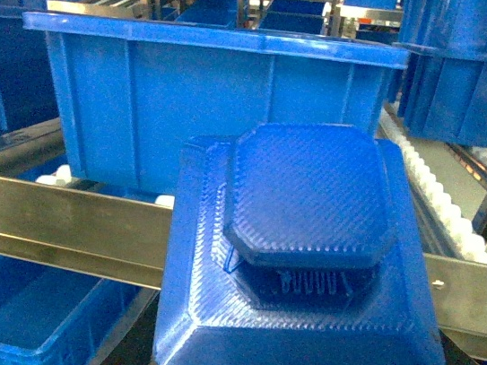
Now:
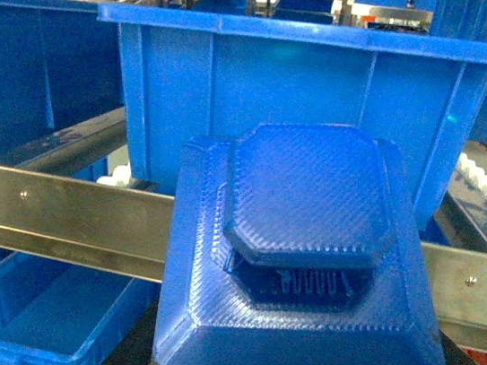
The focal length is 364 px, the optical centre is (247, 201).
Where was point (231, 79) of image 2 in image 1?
[150, 83]
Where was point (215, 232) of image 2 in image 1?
moved
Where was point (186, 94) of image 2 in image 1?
[111, 98]
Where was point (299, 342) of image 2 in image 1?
on the gripper
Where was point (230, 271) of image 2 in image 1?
moved
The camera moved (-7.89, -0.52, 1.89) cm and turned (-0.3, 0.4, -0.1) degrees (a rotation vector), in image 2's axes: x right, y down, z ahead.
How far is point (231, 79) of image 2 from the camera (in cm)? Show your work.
Match in image 1: (150, 83)
Lens distortion: small
Corrected for the turn = (150, 83) rotated by (0.3, -0.4, 0.1) degrees = (147, 80)
Parallax in x = 147 − 231 = -84 px
Pixels from centre = 147 − 247 = -100 px
Depth = (focal length × move right − pixels from centre × move ahead) / parallax = (364 × (-7.89) − (-100) × 1.89) / (-84) = (-2871.96 − (-189)) / (-84) = -2682.96 / (-84) = 31.9 cm
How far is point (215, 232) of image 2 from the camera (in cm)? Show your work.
Match in image 1: it moved, so can't triangulate
Estimated depth ≈ 6.5 cm
